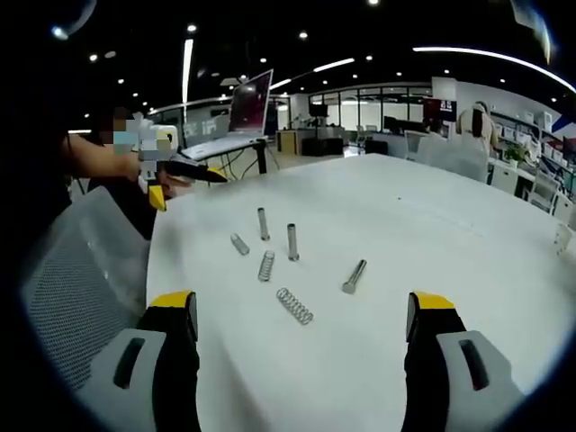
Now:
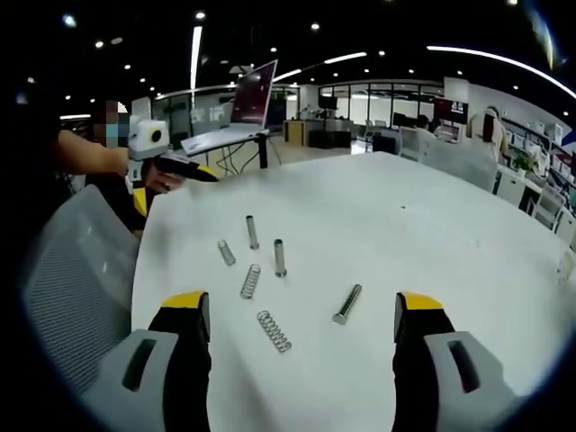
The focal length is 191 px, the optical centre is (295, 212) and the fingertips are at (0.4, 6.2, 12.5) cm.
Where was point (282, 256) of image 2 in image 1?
[294, 240]
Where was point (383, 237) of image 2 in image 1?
[383, 224]
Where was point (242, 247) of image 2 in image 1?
[254, 239]
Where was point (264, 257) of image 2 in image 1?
[276, 246]
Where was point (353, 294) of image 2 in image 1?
[360, 268]
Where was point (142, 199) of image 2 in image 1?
[160, 195]
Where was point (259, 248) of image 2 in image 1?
[270, 239]
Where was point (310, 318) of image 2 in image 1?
[325, 291]
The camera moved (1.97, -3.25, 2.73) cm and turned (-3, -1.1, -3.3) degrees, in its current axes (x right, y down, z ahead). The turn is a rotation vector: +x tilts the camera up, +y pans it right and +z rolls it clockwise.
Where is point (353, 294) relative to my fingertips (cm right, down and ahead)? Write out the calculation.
Same point in image 1: (360, 268)
Lens distortion: too large to triangulate
Depth by eye ≈ 21.5 cm
Right of the camera ≈ 7.3 cm
Down from the camera ≈ 10.3 cm
From the fingertips = (right, down, depth) - fingertips = (7.3, 10.3, 21.5) - (0.4, 6.2, 12.5) = (6.9, 4.1, 9.0) cm
If I closed now, would that point be between the fingertips? no
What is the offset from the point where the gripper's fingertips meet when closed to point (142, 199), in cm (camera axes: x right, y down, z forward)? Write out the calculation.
Same point in image 1: (160, 195)
Lens distortion: too large to triangulate
Depth by eye ≈ 21.6 cm
Right of the camera ≈ -22.8 cm
Down from the camera ≈ -1.9 cm
From the fingertips = (right, down, depth) - fingertips = (-22.8, -1.9, 21.6) - (0.4, 6.2, 12.5) = (-23.2, -8.1, 9.1) cm
If I closed now, would that point be between the fingertips? no
